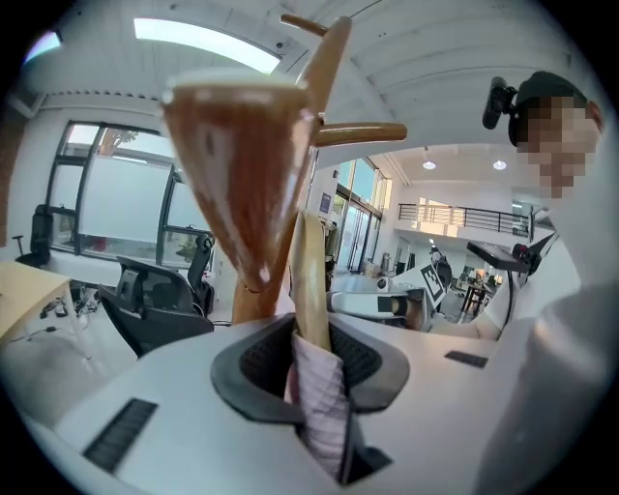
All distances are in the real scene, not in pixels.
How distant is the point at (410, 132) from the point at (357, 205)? It's about 10.8 ft.
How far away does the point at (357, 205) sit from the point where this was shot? The camera is 14.3 ft from the point at (357, 205).
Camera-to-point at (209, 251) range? Depth: 4.3 ft.
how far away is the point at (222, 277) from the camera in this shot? Somewhere near 5.8 ft.
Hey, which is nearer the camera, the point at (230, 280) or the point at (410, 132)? Should be the point at (410, 132).
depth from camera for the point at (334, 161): 6.7 ft or so.
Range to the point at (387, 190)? I'd estimate 17.7 ft.
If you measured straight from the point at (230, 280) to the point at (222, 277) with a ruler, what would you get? Best guess: 0.4 ft.
